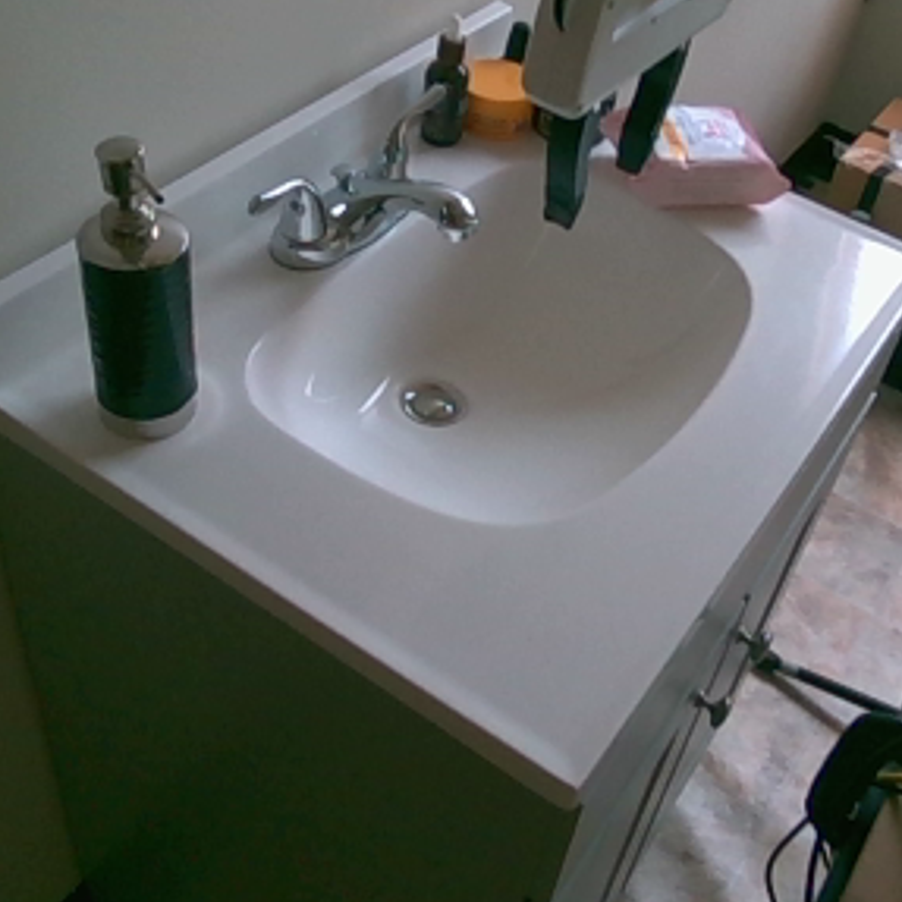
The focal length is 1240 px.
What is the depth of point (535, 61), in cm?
63.7
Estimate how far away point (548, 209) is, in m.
0.744
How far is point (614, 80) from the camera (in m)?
0.670
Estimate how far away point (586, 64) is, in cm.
62.9
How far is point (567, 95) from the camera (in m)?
0.635
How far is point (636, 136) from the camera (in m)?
0.791
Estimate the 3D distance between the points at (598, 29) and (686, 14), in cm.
11.3
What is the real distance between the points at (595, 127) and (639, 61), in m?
0.043
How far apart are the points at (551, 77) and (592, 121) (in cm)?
6.2
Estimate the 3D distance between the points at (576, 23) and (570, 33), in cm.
0.6
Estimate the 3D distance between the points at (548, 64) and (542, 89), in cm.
1.4
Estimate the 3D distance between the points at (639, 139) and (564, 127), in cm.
11.0
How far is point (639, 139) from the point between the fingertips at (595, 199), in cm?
4.9
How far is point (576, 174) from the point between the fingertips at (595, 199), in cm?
7.3
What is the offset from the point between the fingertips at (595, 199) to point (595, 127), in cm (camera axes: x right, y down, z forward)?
-0.6, -2.9, -8.5
